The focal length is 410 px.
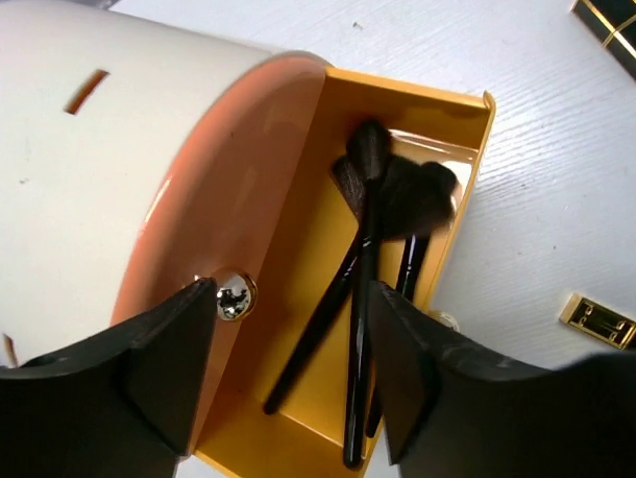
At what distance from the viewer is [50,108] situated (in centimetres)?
15.6

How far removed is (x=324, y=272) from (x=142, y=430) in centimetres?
19.1

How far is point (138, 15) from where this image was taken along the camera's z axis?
1.466 feet

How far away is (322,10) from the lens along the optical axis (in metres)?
0.377

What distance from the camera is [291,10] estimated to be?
387 mm

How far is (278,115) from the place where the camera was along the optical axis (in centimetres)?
16.8

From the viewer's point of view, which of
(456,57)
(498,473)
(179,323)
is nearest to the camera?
(498,473)

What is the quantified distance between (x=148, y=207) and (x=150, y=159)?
0.68 inches

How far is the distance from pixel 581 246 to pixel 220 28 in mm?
383

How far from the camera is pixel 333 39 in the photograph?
37.4 centimetres

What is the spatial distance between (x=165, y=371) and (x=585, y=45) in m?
0.364

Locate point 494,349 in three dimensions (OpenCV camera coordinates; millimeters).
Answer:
(142, 88, 331)

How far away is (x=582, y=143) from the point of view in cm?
31.2

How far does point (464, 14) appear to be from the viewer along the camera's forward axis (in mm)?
338

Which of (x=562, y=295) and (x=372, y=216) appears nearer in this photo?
(x=372, y=216)

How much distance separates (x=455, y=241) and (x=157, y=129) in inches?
10.43

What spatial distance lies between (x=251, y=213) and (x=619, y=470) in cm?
15.2

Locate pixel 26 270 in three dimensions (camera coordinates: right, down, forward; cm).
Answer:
(-11.0, 1.2, 15.0)

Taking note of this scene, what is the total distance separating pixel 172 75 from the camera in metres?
0.152

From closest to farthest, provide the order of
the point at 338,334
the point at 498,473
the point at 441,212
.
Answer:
the point at 498,473 < the point at 441,212 < the point at 338,334

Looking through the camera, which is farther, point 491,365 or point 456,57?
point 456,57

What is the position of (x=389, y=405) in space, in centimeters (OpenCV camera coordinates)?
(2.0, 4.7, 11.6)

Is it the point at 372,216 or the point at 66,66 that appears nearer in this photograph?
the point at 66,66
